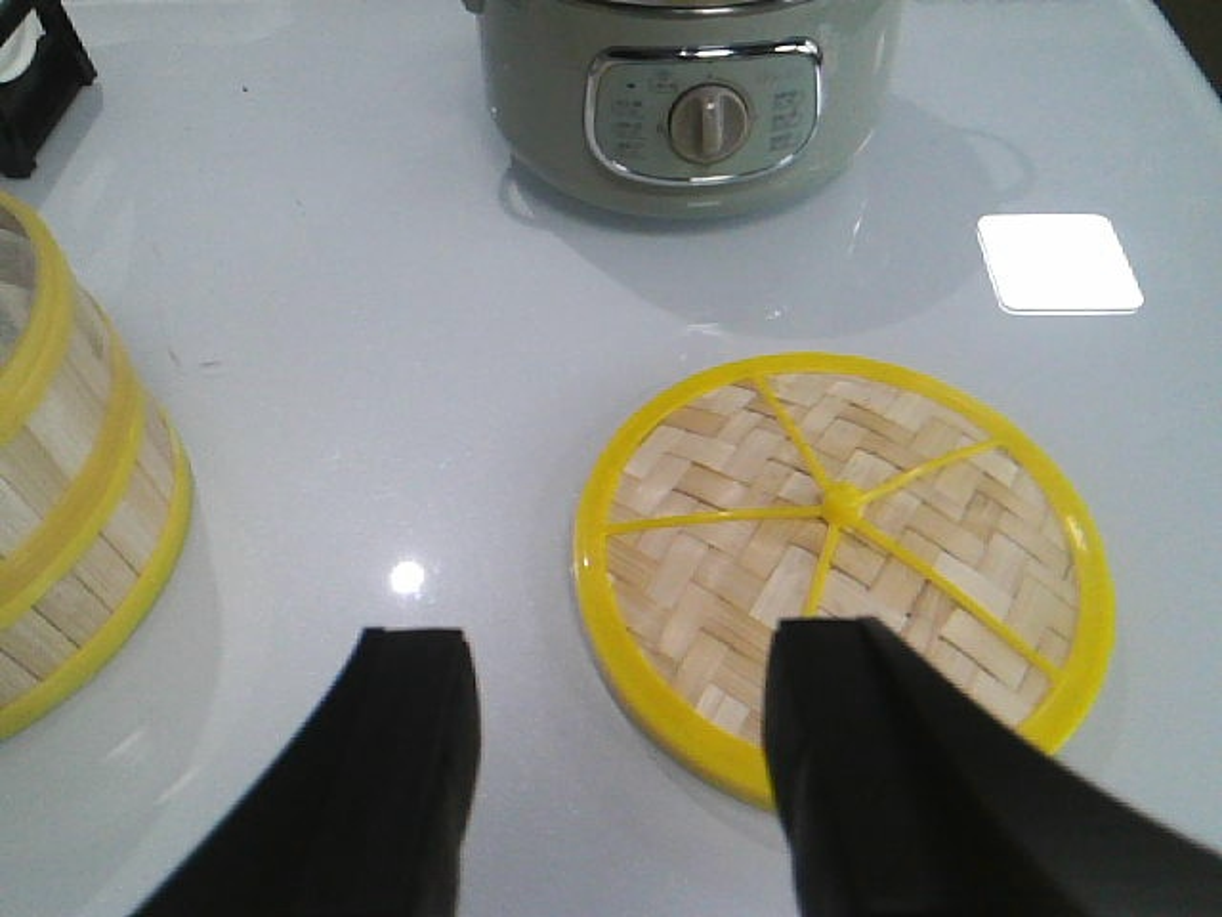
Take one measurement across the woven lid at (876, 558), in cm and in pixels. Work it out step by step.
Real span ≈ 22.1 cm
Edges: (585, 614), (1089, 519)
Apparent span = √((1089 − 585)² + (614 − 519)²) = 513 px
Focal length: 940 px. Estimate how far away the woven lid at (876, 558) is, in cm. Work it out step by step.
Distance from the camera = focal length × real span ÷ apparent span = 940 × 22.1 ÷ 513 = 40.5 cm
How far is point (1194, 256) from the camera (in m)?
0.535
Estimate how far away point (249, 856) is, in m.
0.071
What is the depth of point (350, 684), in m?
0.092
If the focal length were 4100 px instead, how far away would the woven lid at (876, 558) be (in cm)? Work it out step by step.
Distance from the camera = focal length × real span ÷ apparent span = 4100 × 22.1 ÷ 513 = 176.6 cm
